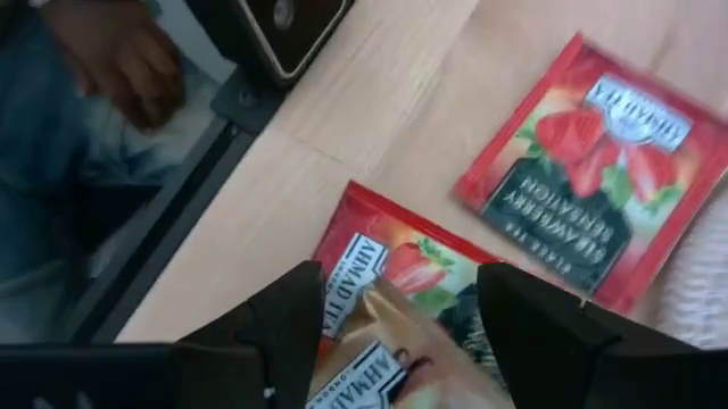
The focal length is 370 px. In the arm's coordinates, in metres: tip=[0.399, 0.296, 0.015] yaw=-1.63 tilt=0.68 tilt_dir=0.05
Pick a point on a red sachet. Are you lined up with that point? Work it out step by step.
Red sachet: pixel (388, 274)
Going straight down, the gripper lands at: (401, 268)
Offset right in the image ≈ -0.004 m
Offset up in the image ≈ -0.001 m
Image right, in the arm's axes = (cos(yaw), sin(yaw)) = (cos(-1.63), sin(-1.63)) = (-0.059, -0.998)
Image up, in the arm's axes = (-sin(yaw), cos(yaw)) = (0.998, -0.059)
Move = offset right × image right + offset up × image up = -0.004 × (-0.059, -0.998) + (-0.001) × (0.998, -0.059) = (-0.001, 0.004) m
Target = tip + move = (0.399, 0.296) + (-0.001, 0.004) = (0.398, 0.300) m
Distance to move = √((-0.001)² + 0.004²) = 0.004 m
Lined up (within 0.02 m)? 0.004 < 0.02, so yes
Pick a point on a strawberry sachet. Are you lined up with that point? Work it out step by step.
Strawberry sachet: pixel (592, 170)
Going straight down, the gripper lands at: (401, 268)
Offset right in the image ≈ 0.062 m
Offset up in the image ≈ 0.031 m
Image right, in the arm's axes = (cos(yaw), sin(yaw)) = (cos(-1.63), sin(-1.63)) = (-0.059, -0.998)
Image up, in the arm's axes = (-sin(yaw), cos(yaw)) = (0.998, -0.059)
Move = offset right × image right + offset up × image up = 0.062 × (-0.059, -0.998) + 0.031 × (0.998, -0.059) = (0.027, -0.064) m
Target = tip + move = (0.399, 0.296) + (0.027, -0.064) = (0.426, 0.232) m
Distance to move = √(0.027² + (-0.064)²) = 0.069 m
Lined up (within 0.02 m)? 0.069 ≥ 0.02, so no
